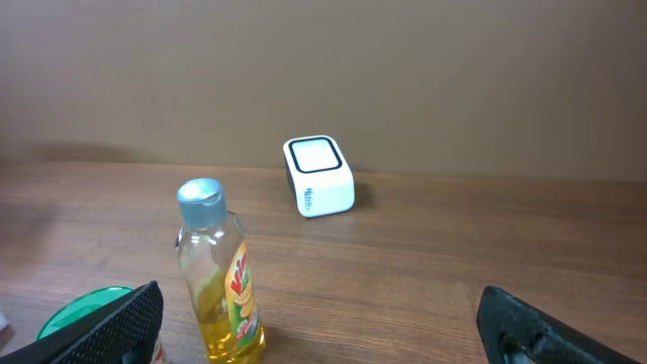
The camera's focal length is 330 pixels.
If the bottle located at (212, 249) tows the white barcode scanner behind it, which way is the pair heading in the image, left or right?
left
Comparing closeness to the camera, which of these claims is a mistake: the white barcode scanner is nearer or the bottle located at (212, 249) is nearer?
the white barcode scanner is nearer
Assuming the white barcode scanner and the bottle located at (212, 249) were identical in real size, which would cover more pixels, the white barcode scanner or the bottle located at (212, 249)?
the bottle
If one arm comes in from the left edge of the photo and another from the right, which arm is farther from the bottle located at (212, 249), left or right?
right
